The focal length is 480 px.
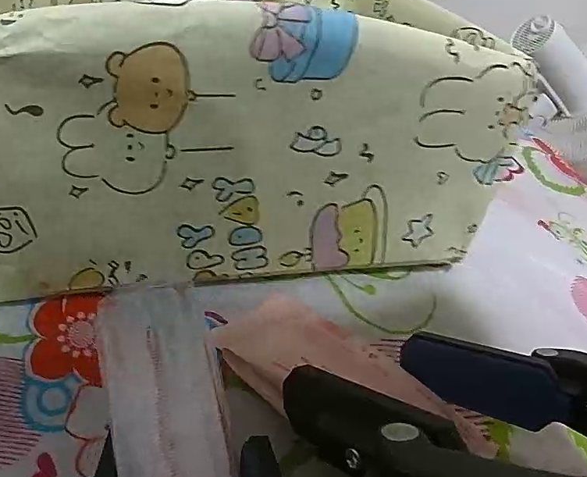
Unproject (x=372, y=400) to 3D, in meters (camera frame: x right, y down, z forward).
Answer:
(0.018, 0.033, 0.097)

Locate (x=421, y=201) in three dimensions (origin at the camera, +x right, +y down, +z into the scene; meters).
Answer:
(0.046, -0.014, 0.170)

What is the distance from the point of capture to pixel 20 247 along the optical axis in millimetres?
123

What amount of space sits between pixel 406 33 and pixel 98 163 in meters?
0.09

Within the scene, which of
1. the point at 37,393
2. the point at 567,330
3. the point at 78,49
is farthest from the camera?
the point at 567,330

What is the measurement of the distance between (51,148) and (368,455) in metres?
0.10

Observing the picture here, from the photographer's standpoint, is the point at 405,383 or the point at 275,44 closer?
the point at 275,44

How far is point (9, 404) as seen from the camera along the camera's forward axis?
116mm

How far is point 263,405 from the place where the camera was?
0.14 metres

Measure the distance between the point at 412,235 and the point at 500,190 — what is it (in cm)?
13.9

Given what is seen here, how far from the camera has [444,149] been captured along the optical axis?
15.6cm

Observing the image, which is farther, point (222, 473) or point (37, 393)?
point (37, 393)

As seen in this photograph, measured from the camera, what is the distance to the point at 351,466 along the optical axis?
3.48 inches

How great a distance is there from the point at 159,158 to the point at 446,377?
10.2 cm

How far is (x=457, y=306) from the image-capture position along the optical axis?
0.628 feet

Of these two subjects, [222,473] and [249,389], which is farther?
[249,389]

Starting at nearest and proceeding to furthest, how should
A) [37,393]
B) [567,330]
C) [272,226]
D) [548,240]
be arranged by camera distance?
[37,393] → [272,226] → [567,330] → [548,240]

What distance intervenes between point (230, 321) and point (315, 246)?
0.129 ft

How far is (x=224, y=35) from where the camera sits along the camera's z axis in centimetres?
10.3

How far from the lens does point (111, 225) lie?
13.1 centimetres

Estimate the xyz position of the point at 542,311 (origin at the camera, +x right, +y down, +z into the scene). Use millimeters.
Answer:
(119, 28, 204)

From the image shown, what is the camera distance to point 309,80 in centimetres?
12.1
